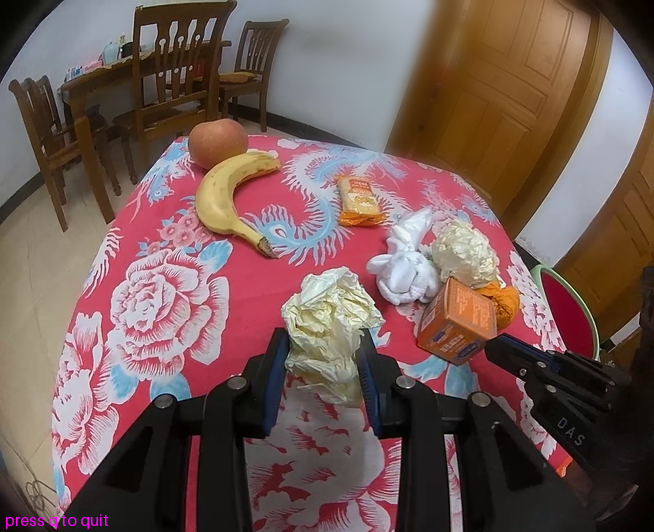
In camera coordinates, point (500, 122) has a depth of 1.07 meters.
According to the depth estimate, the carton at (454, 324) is 0.16 meters from the camera.
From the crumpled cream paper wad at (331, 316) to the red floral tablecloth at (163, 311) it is 0.14 meters.
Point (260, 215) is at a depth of 0.25 meters.
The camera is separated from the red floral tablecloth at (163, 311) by 0.16 meters.
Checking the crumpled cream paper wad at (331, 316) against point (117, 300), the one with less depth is the crumpled cream paper wad at (331, 316).
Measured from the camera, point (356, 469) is 0.12 meters away.
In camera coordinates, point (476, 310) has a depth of 0.17 meters.
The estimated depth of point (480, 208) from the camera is 0.39 meters.
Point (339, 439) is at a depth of 0.14 meters.
